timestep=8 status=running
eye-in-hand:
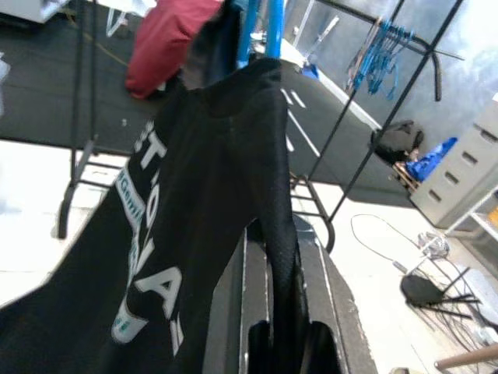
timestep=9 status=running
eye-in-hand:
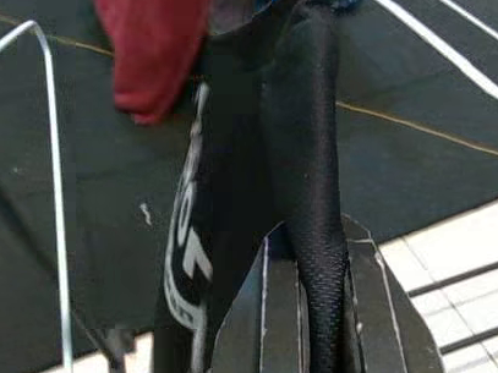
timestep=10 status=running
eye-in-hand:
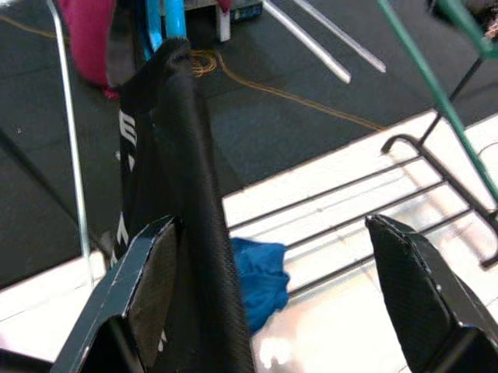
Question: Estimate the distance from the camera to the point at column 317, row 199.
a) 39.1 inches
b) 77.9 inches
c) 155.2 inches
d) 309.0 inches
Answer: a)

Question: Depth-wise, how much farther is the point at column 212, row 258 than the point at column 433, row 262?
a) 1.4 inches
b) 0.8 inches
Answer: b)

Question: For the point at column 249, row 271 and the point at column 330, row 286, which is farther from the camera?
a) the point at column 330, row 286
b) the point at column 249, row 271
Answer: a)

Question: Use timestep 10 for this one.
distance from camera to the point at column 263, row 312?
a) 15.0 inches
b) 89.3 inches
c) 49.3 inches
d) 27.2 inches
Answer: d)

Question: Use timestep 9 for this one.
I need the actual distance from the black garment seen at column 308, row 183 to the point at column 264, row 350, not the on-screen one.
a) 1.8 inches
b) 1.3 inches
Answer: b)

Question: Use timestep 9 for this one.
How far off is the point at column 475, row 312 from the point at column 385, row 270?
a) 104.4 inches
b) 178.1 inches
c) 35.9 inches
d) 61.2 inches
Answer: c)

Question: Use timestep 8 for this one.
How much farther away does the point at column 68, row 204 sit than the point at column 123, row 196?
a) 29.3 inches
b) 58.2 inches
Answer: a)

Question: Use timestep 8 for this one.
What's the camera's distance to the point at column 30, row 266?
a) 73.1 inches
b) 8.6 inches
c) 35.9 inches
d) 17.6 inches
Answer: c)

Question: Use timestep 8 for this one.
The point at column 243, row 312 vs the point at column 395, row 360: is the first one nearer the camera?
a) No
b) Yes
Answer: b)

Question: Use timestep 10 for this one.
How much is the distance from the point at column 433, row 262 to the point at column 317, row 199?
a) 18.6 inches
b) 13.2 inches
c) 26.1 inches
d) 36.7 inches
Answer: d)

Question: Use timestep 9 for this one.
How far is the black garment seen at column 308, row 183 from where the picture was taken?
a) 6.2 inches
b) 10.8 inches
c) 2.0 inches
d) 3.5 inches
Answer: d)

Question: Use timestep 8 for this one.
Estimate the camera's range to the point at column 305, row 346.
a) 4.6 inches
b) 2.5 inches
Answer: b)

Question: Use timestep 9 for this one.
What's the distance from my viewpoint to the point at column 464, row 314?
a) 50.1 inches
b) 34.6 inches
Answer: b)

